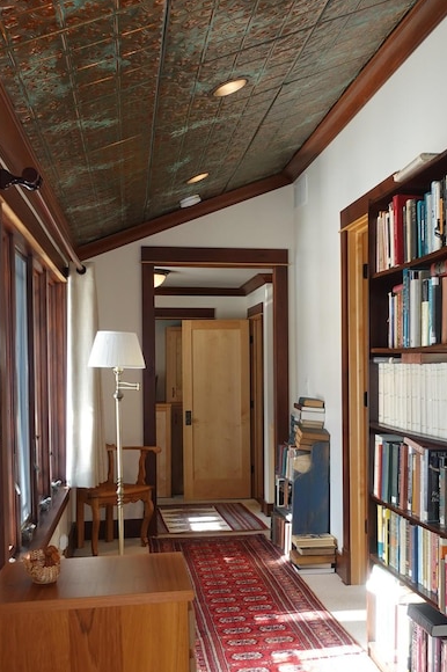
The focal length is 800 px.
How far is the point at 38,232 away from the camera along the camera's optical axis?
418 centimetres

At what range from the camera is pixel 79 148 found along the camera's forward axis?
3.81 m

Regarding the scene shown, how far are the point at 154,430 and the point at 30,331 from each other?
2.24m

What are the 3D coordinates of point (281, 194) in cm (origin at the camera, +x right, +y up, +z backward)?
(49, 117, -668)

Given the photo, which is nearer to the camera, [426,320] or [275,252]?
[426,320]

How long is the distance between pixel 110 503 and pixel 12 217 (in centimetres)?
309

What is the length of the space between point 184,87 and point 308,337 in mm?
2963

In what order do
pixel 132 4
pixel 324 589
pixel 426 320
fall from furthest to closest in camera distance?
pixel 324 589 > pixel 426 320 > pixel 132 4

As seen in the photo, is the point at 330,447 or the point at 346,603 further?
the point at 330,447

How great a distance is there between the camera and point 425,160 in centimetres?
286

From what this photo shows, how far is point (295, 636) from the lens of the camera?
12.8 ft

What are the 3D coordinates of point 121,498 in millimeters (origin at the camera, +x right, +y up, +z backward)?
(-652, -1040, -5114)

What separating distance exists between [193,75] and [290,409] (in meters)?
3.73

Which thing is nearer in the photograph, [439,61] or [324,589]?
[439,61]

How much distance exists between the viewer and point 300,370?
6416mm

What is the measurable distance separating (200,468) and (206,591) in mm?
3904

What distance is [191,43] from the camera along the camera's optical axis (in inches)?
120

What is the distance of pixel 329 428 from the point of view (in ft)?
17.7

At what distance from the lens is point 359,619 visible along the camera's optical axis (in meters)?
4.13

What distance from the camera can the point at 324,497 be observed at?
536 cm

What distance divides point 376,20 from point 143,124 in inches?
45.0

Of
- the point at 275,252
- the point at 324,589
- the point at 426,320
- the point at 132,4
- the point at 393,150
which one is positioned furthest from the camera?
the point at 275,252

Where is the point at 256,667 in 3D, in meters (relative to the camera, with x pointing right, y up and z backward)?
(0.15, -1.48, -3.51)
